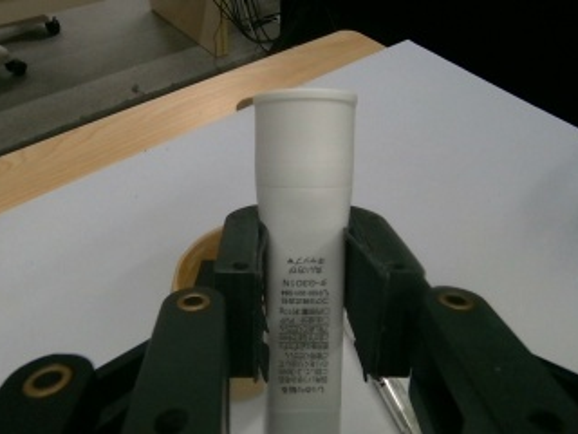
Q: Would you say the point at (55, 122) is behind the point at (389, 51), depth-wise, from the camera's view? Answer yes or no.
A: Yes
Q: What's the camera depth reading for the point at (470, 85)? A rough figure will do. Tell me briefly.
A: I'd estimate 19 inches.
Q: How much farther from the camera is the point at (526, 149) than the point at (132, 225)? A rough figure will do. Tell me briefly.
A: Just about 5 inches.
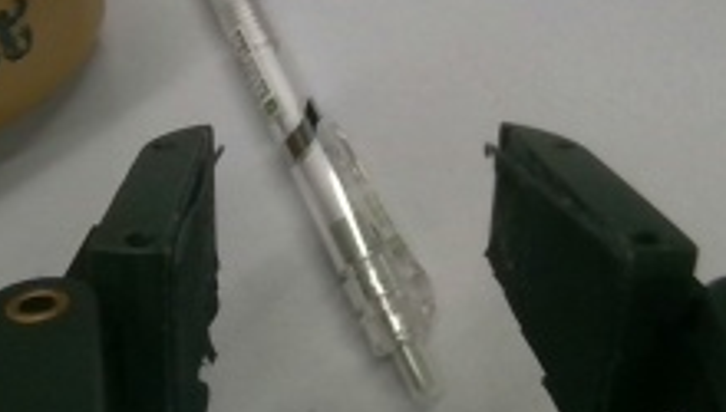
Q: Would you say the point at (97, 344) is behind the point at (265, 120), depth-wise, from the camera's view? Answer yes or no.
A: No
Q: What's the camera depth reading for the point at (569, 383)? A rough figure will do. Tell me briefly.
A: I'd estimate 3 inches.
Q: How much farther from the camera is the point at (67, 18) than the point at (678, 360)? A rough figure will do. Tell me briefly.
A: Just about 2 inches.
